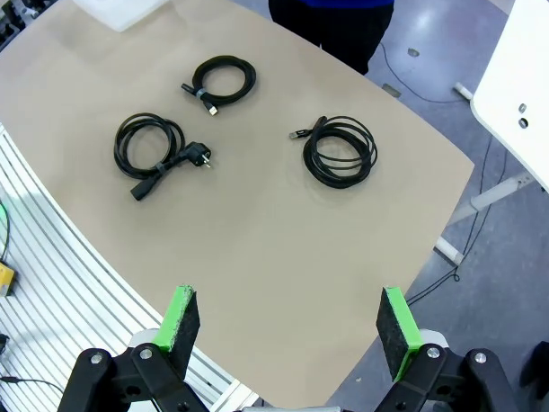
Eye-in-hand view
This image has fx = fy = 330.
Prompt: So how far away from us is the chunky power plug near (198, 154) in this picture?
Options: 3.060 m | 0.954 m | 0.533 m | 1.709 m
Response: 0.533 m

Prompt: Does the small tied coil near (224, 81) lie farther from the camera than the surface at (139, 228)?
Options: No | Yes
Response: Yes

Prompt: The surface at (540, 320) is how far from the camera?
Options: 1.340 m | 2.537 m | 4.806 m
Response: 1.340 m

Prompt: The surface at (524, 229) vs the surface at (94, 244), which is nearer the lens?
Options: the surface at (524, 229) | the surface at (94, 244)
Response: the surface at (94, 244)

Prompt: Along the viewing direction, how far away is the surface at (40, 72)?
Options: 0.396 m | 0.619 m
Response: 0.619 m

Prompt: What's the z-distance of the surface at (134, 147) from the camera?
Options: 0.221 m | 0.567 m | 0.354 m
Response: 0.567 m

